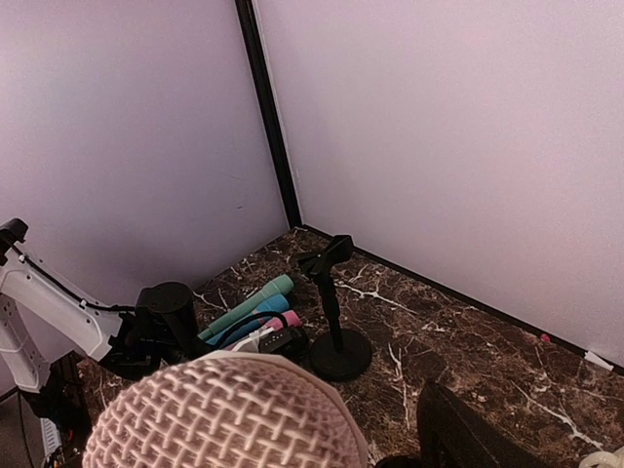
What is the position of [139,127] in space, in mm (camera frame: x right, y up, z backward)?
(-357, 235, -647)

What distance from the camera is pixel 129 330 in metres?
0.382

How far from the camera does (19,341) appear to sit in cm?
36.4

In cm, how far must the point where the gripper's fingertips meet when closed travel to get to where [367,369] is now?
47.8

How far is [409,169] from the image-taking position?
0.605 m

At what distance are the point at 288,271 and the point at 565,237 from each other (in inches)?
23.33

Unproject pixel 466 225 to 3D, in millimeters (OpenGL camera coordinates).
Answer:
(298, 16, -560)

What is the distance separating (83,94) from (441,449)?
29.86 inches

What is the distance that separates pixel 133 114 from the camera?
627 mm

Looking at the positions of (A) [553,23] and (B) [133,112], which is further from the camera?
(B) [133,112]

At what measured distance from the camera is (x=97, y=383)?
57.2 cm

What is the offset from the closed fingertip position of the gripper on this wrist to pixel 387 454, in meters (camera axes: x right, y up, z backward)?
(0.119, -0.258, -0.297)

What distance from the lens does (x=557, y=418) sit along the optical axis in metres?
0.349

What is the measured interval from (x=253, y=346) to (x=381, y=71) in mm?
493

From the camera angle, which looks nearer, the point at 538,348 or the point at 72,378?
the point at 538,348

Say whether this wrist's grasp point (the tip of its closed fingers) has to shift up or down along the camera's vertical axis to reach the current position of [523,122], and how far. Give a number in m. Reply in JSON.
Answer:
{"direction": "up", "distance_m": 0.213}

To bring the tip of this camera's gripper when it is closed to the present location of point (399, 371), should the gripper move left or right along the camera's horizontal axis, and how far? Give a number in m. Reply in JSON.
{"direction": "right", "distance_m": 0.159}

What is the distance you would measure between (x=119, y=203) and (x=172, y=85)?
290 mm

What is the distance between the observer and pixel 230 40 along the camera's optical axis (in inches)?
27.92

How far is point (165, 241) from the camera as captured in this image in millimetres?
773

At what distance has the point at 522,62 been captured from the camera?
0.347 meters

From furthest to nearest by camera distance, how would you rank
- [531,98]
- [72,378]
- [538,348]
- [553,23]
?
1. [72,378]
2. [538,348]
3. [531,98]
4. [553,23]

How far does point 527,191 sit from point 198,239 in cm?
73.8

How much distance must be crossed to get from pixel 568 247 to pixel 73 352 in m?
1.054

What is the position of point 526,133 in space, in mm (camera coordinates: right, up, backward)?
(324, 147, -394)

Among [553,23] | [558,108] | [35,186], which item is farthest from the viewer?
[35,186]

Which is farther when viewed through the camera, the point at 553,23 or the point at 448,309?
the point at 448,309
